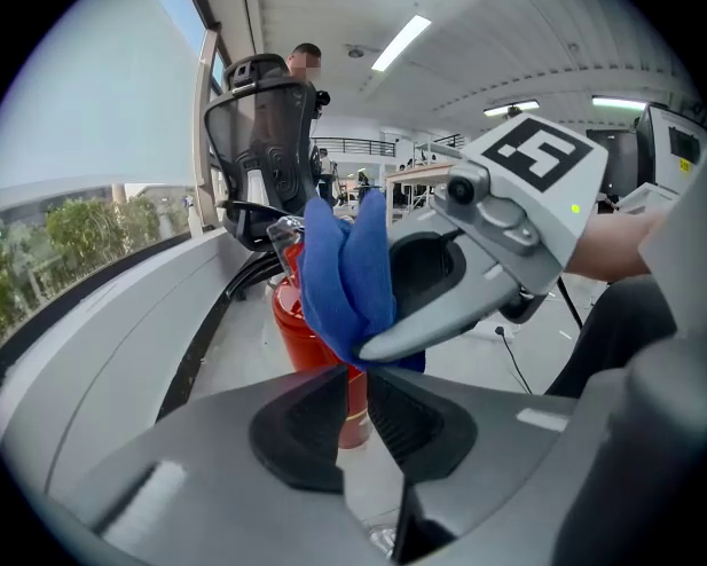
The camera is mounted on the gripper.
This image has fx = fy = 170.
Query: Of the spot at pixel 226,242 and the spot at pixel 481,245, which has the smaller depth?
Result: The spot at pixel 481,245
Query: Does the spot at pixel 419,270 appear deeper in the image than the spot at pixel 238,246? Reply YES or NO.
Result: NO
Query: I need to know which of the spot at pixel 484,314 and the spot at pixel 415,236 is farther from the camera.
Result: The spot at pixel 415,236
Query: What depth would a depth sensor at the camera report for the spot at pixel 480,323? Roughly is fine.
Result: 639mm
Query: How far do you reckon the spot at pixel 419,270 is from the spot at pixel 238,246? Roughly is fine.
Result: 1403mm
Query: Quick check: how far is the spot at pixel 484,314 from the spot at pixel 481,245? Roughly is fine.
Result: 49mm
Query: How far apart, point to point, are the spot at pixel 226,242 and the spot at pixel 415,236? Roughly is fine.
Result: 1205mm
